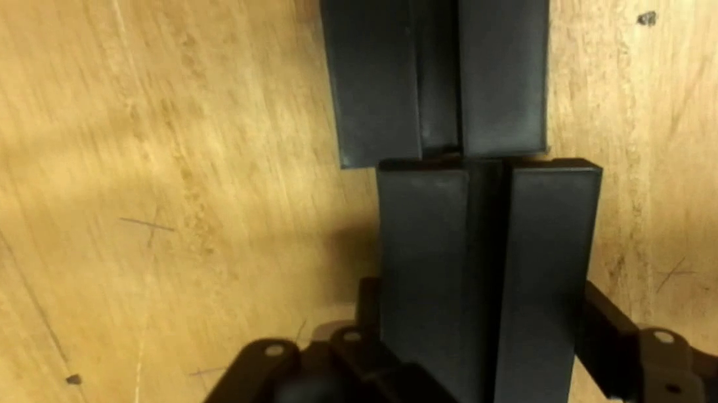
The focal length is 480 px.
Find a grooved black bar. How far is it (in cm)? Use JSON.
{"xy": [553, 185], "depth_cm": 13.1}
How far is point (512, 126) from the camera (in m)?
0.142
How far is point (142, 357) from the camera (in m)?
0.190
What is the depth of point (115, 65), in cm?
15.3
